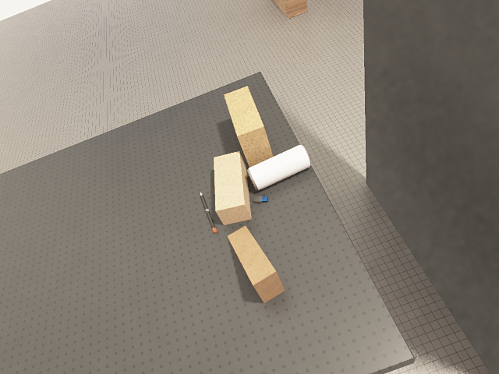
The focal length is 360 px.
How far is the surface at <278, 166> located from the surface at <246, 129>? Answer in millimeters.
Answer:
102
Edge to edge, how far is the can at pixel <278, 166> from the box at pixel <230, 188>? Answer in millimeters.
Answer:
8
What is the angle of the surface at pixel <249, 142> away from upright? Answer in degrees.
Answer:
0
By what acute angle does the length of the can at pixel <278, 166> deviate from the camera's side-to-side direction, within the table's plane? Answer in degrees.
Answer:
20
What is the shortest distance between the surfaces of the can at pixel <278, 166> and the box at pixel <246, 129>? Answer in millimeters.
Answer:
20
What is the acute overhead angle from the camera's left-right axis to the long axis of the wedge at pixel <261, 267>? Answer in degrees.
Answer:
63
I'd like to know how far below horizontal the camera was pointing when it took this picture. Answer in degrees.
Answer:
50
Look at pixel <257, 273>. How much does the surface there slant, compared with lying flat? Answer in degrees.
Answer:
26
